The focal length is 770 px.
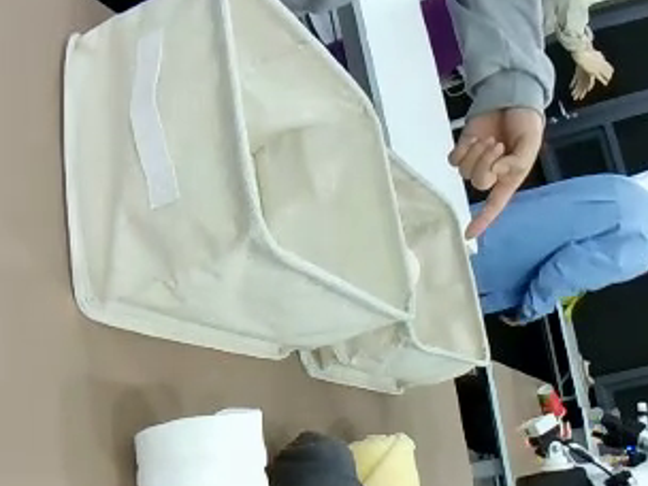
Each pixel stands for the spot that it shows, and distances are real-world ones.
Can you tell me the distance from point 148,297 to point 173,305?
2.2 centimetres

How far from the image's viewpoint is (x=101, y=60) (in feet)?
1.691

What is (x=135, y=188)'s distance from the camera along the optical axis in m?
0.468

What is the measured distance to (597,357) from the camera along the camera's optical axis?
4.436 meters

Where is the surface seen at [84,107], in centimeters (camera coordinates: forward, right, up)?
(50.5, -16.2, 9.5)

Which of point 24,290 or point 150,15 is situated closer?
point 24,290

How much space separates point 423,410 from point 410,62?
34.91 inches

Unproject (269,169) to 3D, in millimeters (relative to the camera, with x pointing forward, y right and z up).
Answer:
(749, -53, 72)

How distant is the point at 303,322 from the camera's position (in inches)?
22.69

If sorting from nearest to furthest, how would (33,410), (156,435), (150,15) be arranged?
(33,410)
(156,435)
(150,15)

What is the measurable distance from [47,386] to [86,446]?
4.5cm

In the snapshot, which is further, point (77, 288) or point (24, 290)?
point (77, 288)

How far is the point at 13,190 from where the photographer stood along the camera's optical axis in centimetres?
44.4

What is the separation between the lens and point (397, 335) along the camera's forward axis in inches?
28.15

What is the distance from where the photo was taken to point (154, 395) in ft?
1.688

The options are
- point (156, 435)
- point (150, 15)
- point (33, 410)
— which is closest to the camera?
point (33, 410)

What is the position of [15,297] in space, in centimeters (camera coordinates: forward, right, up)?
(42.2, -17.8, -2.8)

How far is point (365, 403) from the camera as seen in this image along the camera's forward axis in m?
0.859

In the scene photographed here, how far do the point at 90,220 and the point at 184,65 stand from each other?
0.376 feet

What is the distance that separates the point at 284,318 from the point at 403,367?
282 millimetres

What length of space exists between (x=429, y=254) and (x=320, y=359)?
0.978ft

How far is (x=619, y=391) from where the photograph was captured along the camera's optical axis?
4.287 m
